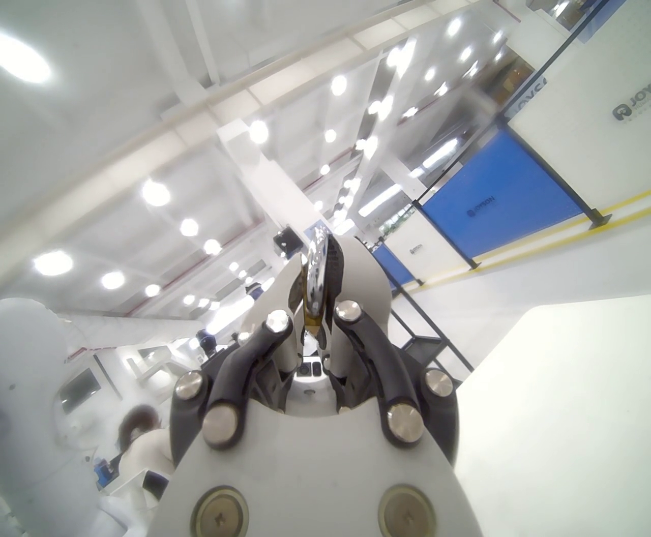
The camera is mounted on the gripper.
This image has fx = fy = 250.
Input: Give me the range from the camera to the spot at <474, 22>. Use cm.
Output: 378.3
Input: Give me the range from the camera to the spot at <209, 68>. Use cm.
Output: 259.6
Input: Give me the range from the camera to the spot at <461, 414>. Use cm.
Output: 44.7
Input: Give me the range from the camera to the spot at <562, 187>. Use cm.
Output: 182.3
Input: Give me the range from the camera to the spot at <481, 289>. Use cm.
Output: 246.7
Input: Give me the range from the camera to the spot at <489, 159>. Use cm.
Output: 214.5
